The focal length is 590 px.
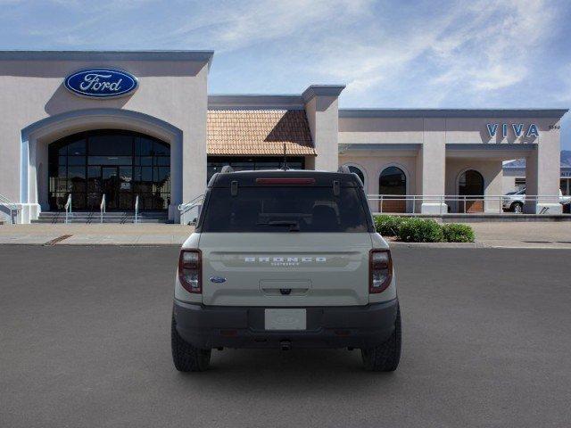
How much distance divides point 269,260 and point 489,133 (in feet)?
102

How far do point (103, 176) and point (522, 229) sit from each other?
826 inches

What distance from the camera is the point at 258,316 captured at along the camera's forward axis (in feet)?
15.0

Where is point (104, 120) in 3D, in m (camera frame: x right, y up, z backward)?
(-8.40, 4.33, -27.38)

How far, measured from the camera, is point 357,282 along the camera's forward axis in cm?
461

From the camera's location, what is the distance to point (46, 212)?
27.6 m

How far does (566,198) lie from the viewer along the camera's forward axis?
35.9 metres

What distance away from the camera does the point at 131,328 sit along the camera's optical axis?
698 centimetres

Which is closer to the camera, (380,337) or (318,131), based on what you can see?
(380,337)

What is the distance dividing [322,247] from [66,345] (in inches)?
128

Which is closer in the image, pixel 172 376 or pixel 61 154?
pixel 172 376

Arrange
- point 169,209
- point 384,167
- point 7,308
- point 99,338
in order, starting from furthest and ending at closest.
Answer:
point 384,167 → point 169,209 → point 7,308 → point 99,338

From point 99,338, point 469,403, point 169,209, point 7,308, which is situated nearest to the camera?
point 469,403

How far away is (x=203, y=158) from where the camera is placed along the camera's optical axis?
27.0 meters

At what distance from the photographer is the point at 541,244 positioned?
61.8ft

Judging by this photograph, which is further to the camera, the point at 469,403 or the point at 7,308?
the point at 7,308

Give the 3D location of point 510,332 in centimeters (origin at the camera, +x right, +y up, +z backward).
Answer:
(263, -138, -689)

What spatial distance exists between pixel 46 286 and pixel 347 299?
23.7ft

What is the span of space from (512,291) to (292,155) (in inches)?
795

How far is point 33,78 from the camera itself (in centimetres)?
2652

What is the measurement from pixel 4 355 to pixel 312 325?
3.27m

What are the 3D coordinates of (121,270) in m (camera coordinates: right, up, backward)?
(-3.42, -1.18, -12.30)

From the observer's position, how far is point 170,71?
26.8 metres
